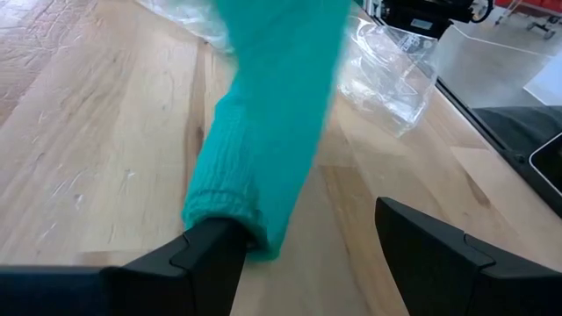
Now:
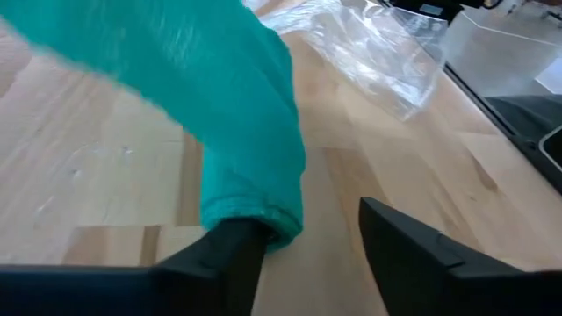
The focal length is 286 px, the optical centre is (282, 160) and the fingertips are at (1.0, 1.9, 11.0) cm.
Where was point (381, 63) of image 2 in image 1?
[375, 82]
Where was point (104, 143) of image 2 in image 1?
[105, 166]
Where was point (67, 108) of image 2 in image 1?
[69, 131]
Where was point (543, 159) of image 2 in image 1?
[532, 173]
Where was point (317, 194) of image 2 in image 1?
[314, 212]
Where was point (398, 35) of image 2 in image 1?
[391, 53]
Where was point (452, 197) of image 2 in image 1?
[447, 213]
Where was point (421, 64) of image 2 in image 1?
[414, 80]
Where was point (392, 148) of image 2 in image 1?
[387, 165]
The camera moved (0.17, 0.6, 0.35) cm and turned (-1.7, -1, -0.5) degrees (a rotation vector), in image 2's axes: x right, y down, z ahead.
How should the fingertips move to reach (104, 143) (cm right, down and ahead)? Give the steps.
Match in image 1: (105, 166)
Lens distortion: small
Corrected for the turn = (105, 166) rotated by (1.7, 1, 0.5) degrees = (112, 156)
Shift in y = 156 − 143 = 13 px
Pixels from centre = 156 − 160 = -4 px
Depth = (focal length × move down − pixels from centre × move ahead) / shift = (286 × 0.6 − (-4) × 0.35) / 13 = (171.6 − (-1.4)) / 13 = 173 / 13 = 13.3 cm
Right of the camera = (x − centre x) × depth / focal length = (104 − 282) × 13.3 / 286 = -8.3 cm
Down from the camera = (y − centre y) × depth / focal length = (143 − 160) × 13.3 / 286 = -0.8 cm
From the fingertips = (right, down, depth) − fingertips = (-8.3, -0.8, 13.3) − (1.0, 1.9, 11.0) = (-9.3, -2.7, 2.3) cm
If I closed now, would that point be between the fingertips? no
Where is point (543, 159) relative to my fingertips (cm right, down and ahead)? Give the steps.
Match in image 1: (532, 173)
Lens distortion: small
Corrected for the turn = (532, 173) rotated by (1.7, 1, 0.5) degrees = (541, 167)
Shift in y = 167 − 159 = 8 px, too small to triangulate
Depth ≈ 19.3 cm
Right of the camera ≈ 17.9 cm
Down from the camera ≈ -0.1 cm
From the fingertips = (right, down, depth) − fingertips = (17.9, -0.1, 19.3) − (1.0, 1.9, 11.0) = (16.9, -2.0, 8.3) cm
If I closed now, would that point be between the fingertips? no
